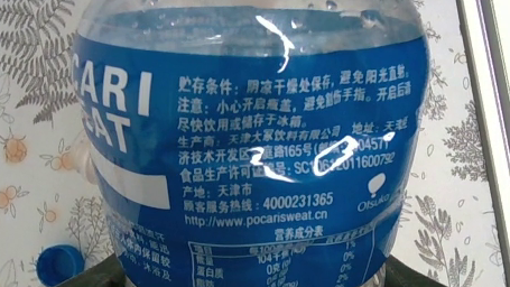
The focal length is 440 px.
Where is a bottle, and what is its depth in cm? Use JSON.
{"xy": [250, 61], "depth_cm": 5.8}
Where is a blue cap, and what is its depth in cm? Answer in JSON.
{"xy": [61, 262], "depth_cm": 31.6}
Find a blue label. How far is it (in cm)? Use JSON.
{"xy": [252, 173], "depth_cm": 6.2}
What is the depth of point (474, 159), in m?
0.290
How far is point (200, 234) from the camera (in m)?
0.066
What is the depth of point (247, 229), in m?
0.066
